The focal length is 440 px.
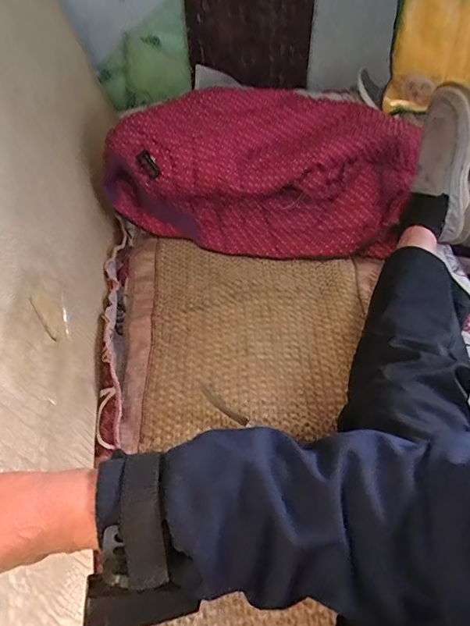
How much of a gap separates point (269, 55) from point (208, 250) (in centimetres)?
57.6

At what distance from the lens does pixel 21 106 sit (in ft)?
1.997

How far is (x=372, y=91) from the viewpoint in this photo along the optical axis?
1002 millimetres

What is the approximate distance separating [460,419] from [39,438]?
461 millimetres

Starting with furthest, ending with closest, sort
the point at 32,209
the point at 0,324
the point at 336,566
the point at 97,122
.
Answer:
the point at 97,122
the point at 32,209
the point at 0,324
the point at 336,566

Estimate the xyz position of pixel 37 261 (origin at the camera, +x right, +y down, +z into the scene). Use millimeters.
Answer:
(-252, -65, 553)

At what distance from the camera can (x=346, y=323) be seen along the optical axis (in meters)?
0.660

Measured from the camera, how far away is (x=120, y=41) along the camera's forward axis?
1.003m

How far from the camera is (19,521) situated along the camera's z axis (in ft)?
0.782

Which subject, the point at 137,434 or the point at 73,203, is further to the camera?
the point at 73,203

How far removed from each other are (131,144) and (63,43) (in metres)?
0.267

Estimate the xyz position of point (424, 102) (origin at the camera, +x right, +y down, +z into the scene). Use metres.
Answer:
(0.402, -0.447, 0.925)

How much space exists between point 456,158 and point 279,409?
18.61 inches

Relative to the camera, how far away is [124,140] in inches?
29.22

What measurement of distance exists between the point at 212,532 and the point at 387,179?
0.747m

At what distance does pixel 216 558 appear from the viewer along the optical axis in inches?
9.32

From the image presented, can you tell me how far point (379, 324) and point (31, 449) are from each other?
433 millimetres

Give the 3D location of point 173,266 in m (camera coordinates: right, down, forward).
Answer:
(-0.108, -0.082, 0.765)

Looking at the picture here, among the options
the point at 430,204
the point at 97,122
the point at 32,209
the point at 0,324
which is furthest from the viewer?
the point at 97,122

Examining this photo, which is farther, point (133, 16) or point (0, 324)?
point (133, 16)

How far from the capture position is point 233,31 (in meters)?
1.004

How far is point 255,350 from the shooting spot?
653mm

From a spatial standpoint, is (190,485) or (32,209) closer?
(190,485)
